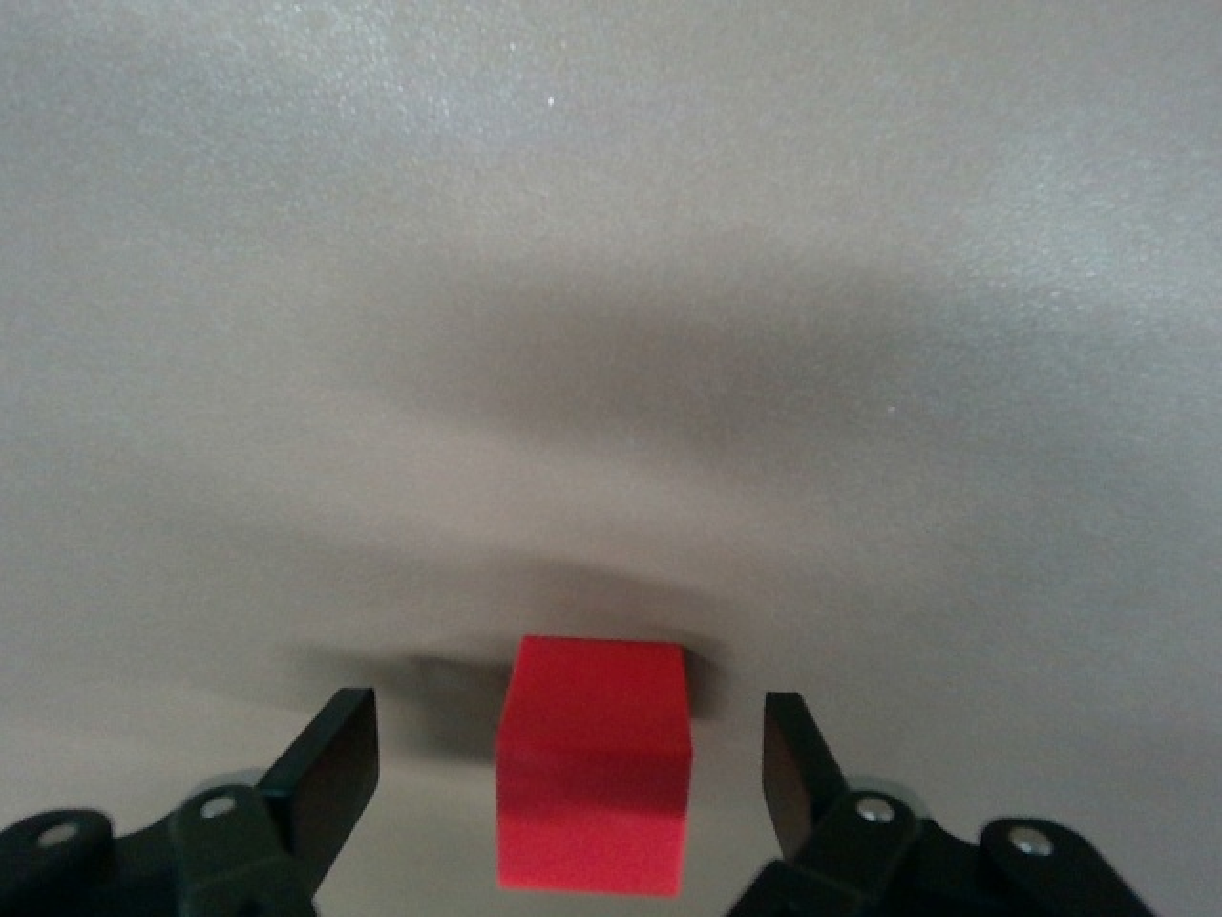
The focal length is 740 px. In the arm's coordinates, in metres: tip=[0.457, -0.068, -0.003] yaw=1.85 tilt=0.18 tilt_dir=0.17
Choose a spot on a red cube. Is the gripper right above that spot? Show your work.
Red cube: pixel (594, 788)
Where the gripper would land: (570, 746)
Offset right in the picture: about 0.007 m
Offset up in the picture: about 0.014 m, ignoring height (the point only appears below the landing spot because of the viewpoint)
Picture right, in the arm's axes = (cos(yaw), sin(yaw)) = (cos(1.85), sin(1.85)) = (-0.276, 0.961)
Picture up, in the arm's axes = (-sin(yaw), cos(yaw)) = (-0.961, -0.276)
Move = offset right * picture right + offset up * picture up = 0.007 * (-0.276, 0.961) + 0.014 * (-0.961, -0.276) = (-0.015, 0.003) m
Target = tip + move = (0.457, -0.068) + (-0.015, 0.003) = (0.442, -0.065) m
Length of the move = sqrt((-0.015)^2 + 0.003^2) = 0.015 m
Lined up (within 0.02 m)? 0.015 < 0.02, so yes
